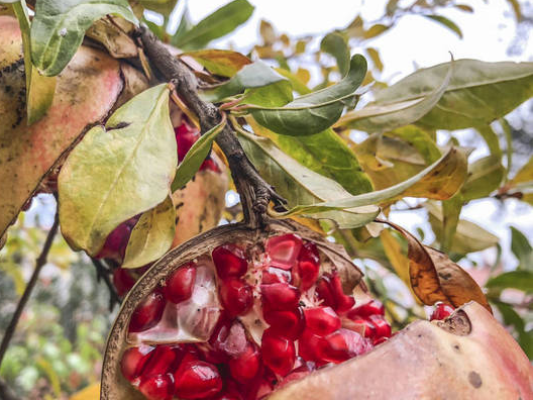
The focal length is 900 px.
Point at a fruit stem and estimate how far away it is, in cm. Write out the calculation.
Location: (210, 119)
Edges: (143, 26), (267, 220)
Apparent span = √((267 - 143)² + (220 - 26)²) = 230 px
Physical span ≈ 6.0 cm
Depth = focal length · physical span / apparent span = 900 · 6.0 / 230 = 23.5 cm
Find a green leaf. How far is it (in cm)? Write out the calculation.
Location: (403, 188)
Edges: (286, 214), (465, 164)
Apparent span = √((465 - 286)² + (214 - 164)²) = 186 px
Physical span ≈ 4.6 cm
Depth = focal length · physical span / apparent span = 900 · 4.6 / 186 = 22.3 cm
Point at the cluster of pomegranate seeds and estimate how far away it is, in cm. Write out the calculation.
Location: (248, 325)
Edges: (123, 358), (380, 303)
Apparent span = √((380 - 123)² + (358 - 303)²) = 263 px
Physical span ≈ 6.9 cm
Depth = focal length · physical span / apparent span = 900 · 6.9 / 263 = 23.6 cm
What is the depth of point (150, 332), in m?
0.236
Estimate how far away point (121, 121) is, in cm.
22.0
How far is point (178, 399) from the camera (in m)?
0.237
